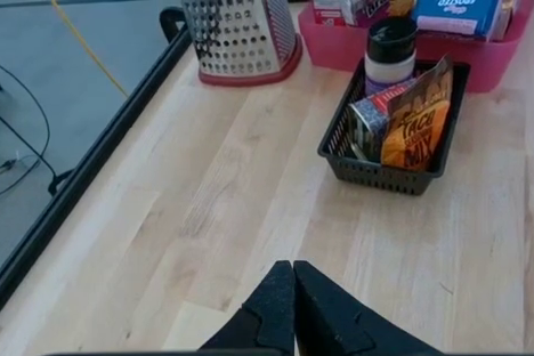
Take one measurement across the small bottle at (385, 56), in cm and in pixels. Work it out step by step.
Real size ≈ 4.4 cm
Edges: (365, 56), (414, 56)
Apparent size = 414 − 365 = 49 px
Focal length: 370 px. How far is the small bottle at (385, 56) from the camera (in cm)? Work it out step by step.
Depth = focal length × real size ÷ apparent size = 370 × 4.4 ÷ 49 = 33.2 cm
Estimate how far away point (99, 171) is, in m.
0.498
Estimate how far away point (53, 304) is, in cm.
39.1
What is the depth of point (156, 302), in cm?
36.3
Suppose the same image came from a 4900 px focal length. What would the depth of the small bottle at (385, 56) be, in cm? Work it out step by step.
Depth = focal length × real size ÷ apparent size = 4900 × 4.4 ÷ 49 = 440.0 cm
